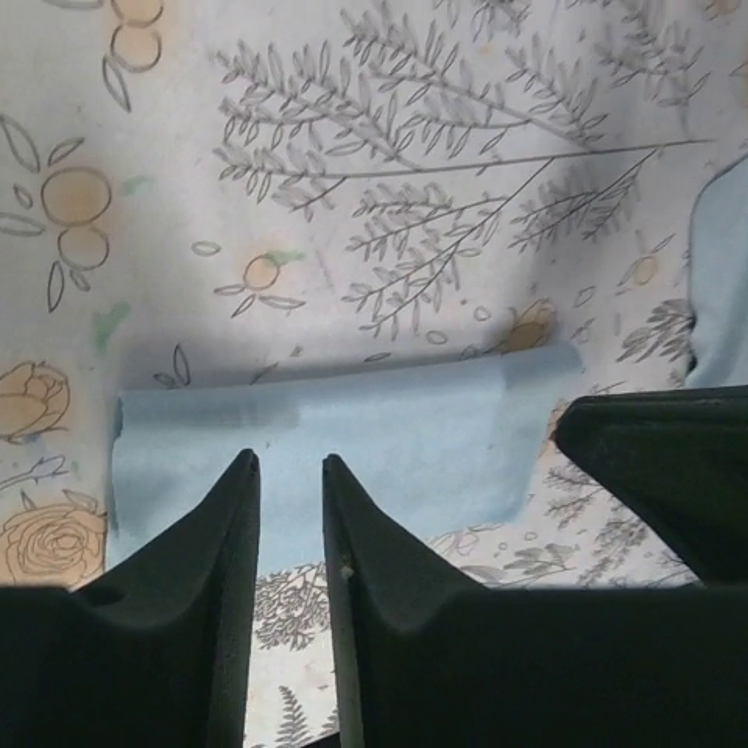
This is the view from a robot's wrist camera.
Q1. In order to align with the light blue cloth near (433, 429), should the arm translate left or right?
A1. right

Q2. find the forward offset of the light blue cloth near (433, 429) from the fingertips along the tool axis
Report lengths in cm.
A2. 3.3

